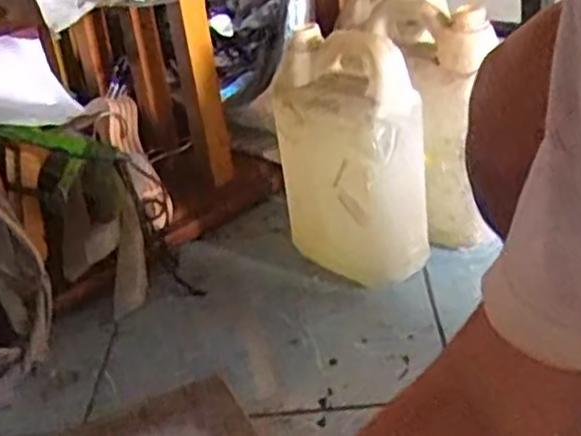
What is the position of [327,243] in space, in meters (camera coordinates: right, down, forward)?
(0.045, 0.031, 0.967)

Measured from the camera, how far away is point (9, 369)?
0.907 m

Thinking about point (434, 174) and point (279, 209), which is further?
point (279, 209)

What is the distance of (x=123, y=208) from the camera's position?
40.46 inches

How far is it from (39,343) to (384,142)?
46.5 cm

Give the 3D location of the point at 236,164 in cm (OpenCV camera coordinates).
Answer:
(-8.4, -8.3, 123.4)

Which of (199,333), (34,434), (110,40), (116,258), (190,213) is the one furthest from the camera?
(110,40)

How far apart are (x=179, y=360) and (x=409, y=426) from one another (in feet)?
1.883

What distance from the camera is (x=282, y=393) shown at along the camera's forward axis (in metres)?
0.830

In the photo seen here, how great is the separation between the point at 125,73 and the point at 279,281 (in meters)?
0.409

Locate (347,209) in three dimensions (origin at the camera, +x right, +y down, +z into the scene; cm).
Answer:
(6.7, -1.0, 93.6)

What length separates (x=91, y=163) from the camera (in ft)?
3.509

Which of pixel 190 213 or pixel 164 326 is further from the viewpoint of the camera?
pixel 190 213

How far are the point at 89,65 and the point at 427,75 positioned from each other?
628 millimetres

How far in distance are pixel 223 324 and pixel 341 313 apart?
14.6cm

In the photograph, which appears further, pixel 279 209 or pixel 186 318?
pixel 279 209

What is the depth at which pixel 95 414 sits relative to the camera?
2.754ft

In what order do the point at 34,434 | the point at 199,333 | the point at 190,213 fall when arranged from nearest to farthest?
1. the point at 34,434
2. the point at 199,333
3. the point at 190,213

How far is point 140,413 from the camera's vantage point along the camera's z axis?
2.729 ft

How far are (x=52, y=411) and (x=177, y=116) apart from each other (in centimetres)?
59.0

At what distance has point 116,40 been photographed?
4.428ft

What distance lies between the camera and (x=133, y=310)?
3.325 ft

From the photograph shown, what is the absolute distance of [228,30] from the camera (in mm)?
1338
